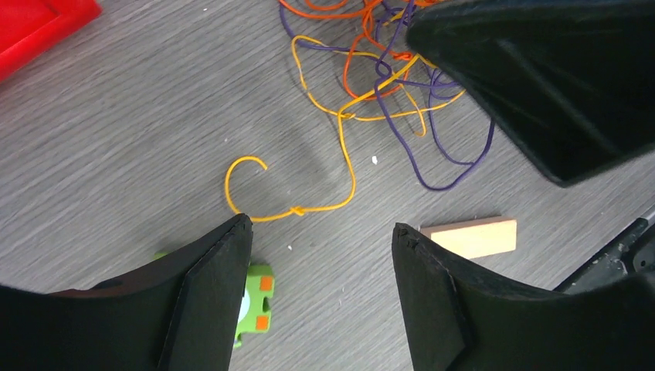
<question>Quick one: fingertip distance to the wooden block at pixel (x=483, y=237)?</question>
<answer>15.2cm</answer>
